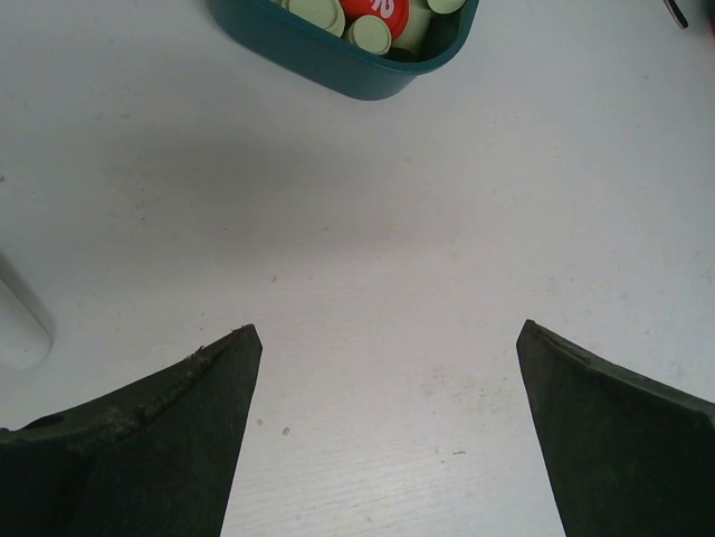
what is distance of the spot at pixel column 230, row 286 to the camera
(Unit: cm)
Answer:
25.6 cm
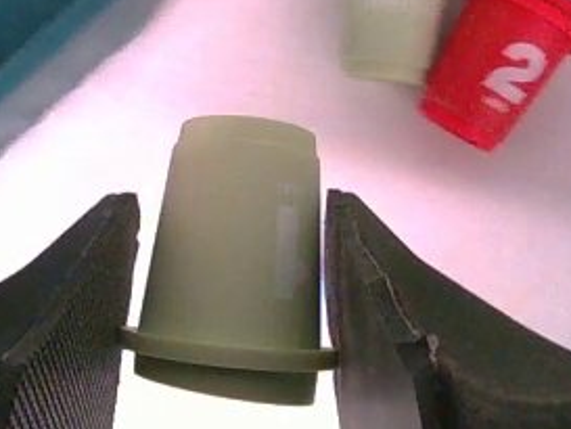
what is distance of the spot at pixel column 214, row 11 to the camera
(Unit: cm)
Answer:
23.9 cm
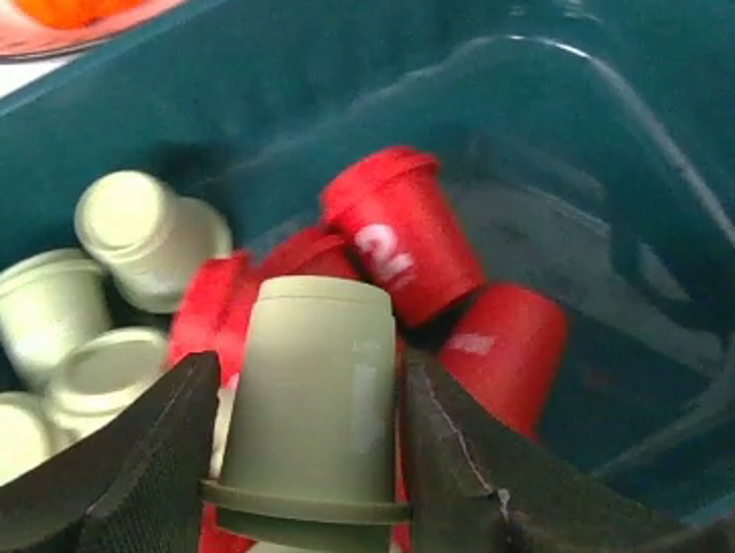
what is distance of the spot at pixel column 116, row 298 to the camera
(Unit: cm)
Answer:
23.5 cm
